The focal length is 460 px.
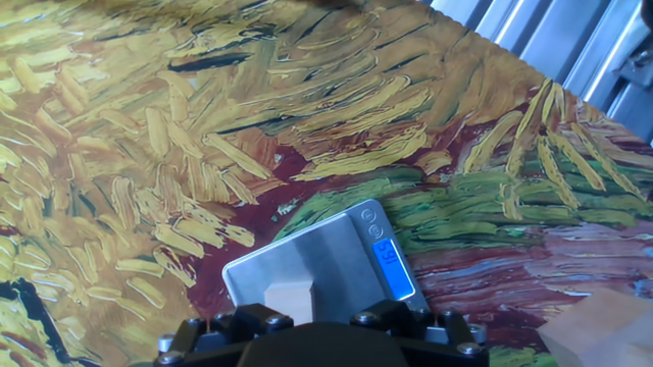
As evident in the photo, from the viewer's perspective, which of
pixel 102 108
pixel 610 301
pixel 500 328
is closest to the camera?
pixel 610 301

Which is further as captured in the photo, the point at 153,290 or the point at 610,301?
the point at 153,290

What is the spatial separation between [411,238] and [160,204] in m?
0.190

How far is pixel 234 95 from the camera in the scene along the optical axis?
35.4cm

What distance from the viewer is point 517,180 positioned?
13.50 inches

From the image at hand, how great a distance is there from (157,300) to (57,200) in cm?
10.8

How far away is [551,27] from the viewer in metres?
0.353

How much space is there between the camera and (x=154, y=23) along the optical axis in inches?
14.14

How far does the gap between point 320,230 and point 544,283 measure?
0.167m

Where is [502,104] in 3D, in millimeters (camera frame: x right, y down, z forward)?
(130, -57, 349)

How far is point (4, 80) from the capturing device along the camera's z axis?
36.0cm

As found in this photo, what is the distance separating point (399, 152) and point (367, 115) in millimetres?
37

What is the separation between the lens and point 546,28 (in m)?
0.353

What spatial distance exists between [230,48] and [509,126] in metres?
0.221

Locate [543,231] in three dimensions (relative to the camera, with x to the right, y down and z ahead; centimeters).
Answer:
(15.7, 3.9, 34.0)

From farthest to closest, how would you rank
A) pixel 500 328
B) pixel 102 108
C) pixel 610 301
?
pixel 102 108, pixel 500 328, pixel 610 301

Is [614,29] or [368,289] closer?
[368,289]

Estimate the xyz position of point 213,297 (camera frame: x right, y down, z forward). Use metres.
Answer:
(-0.086, 0.087, 0.342)

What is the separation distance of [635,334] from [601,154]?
0.437 ft

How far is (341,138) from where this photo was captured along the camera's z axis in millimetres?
348

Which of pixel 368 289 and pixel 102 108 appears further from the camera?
pixel 102 108

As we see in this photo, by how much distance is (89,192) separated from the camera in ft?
1.153

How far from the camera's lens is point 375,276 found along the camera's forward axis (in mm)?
328
